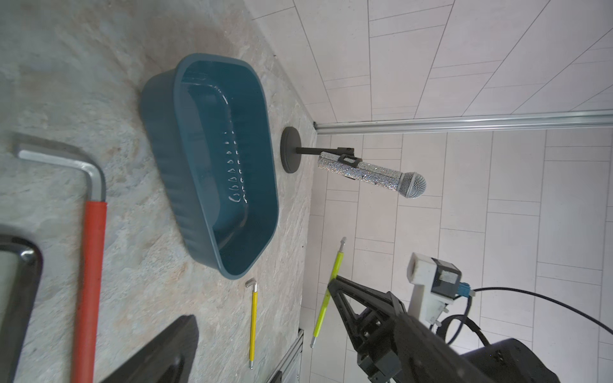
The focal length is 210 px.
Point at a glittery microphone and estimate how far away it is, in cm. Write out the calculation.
Location: (407, 182)
Edge pixels: (318, 161), (425, 188)
Apparent size = √((425 − 318)² + (188 − 161)²) = 110 px
Actual size ≈ 22.4 cm
Distance from the camera = focal length × actual size ÷ apparent size = 210 × 22.4 ÷ 110 = 42.8 cm
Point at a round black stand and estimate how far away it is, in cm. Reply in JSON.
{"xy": [290, 137], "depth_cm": 52.7}
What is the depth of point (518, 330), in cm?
61.1
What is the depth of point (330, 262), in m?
0.778
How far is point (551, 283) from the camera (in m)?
0.593
